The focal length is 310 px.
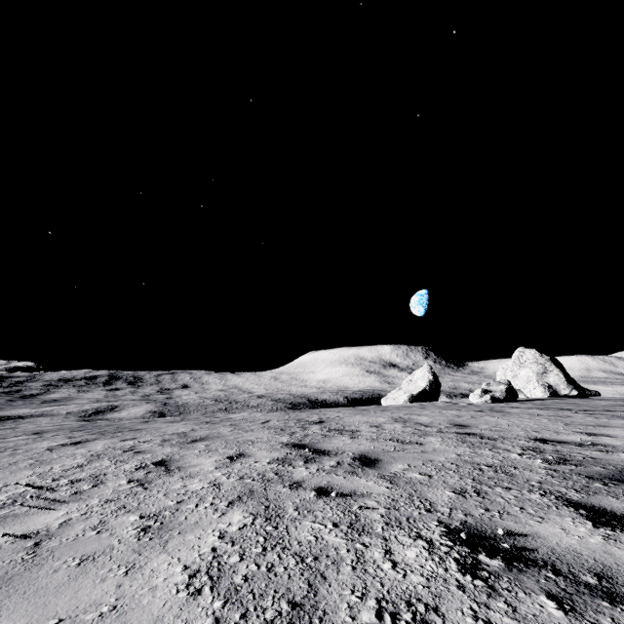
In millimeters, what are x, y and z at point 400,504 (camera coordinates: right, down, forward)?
(699, 1525, 2471)

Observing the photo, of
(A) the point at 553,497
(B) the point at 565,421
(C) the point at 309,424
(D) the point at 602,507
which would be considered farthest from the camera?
(C) the point at 309,424

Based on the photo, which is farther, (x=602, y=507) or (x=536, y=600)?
(x=602, y=507)

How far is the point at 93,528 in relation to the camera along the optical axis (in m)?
2.33

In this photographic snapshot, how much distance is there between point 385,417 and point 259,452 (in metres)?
5.87

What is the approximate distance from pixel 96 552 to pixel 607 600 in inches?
108

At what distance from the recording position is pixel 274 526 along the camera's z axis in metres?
2.19

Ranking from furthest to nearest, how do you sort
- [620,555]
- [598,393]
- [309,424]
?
[598,393] → [309,424] → [620,555]

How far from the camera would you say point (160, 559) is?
6.04 ft

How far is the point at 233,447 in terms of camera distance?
5.57 metres

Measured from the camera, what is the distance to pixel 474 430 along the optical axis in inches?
243

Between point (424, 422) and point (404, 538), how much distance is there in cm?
663

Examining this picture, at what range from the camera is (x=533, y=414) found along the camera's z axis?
863 cm

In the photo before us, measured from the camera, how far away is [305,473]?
3.53 meters

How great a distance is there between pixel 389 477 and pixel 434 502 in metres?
0.76

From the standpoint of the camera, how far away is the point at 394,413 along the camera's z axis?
35.5 ft

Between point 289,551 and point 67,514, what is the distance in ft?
6.96

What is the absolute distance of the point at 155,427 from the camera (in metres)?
10.1

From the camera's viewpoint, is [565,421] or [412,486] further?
[565,421]

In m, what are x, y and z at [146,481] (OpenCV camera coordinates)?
(-1.87, 1.91, 3.53)

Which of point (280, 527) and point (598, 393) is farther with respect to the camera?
point (598, 393)

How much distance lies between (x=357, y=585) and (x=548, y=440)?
4.94 m

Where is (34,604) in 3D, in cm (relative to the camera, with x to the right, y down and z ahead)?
(-134, 141, 150)
